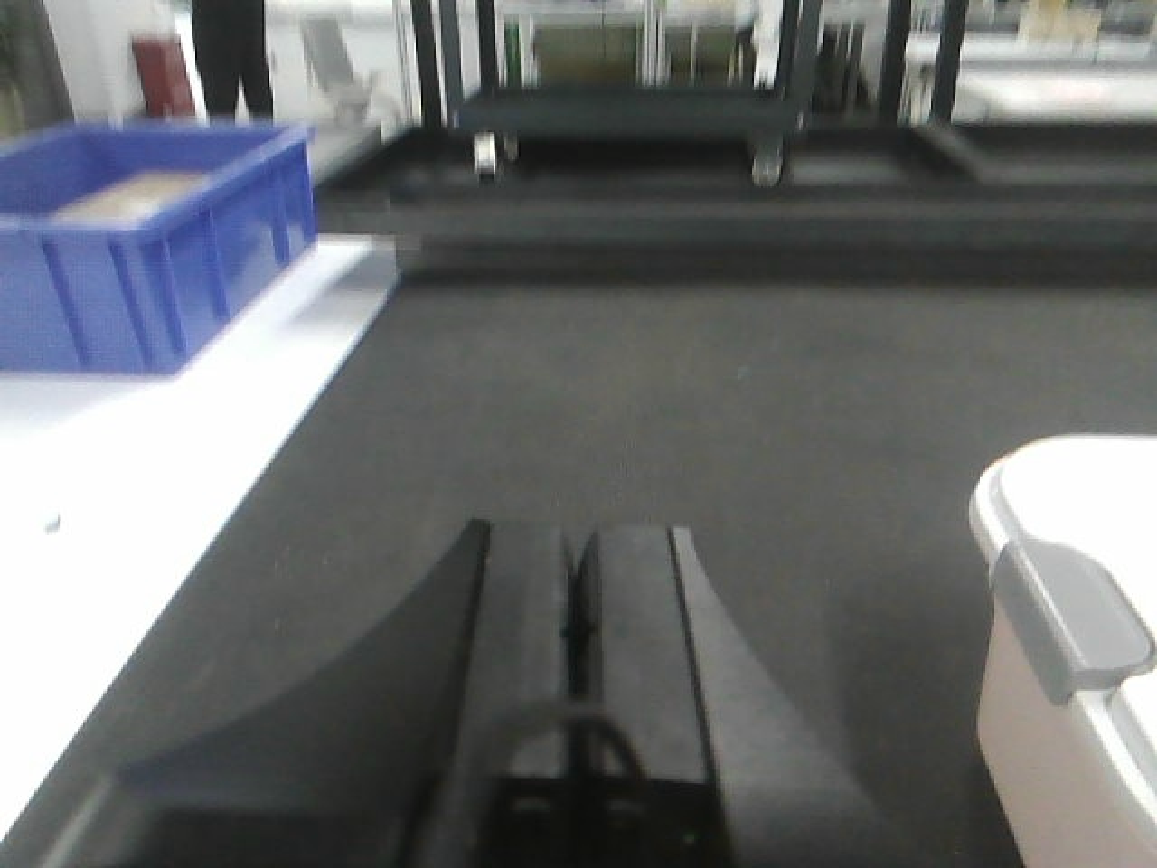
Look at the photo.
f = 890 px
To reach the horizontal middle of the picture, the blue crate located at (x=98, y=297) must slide right.
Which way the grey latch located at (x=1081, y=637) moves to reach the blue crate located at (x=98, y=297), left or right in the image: left.
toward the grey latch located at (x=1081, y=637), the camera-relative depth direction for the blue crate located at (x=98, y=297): closer
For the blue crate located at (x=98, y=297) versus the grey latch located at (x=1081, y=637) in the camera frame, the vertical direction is up.
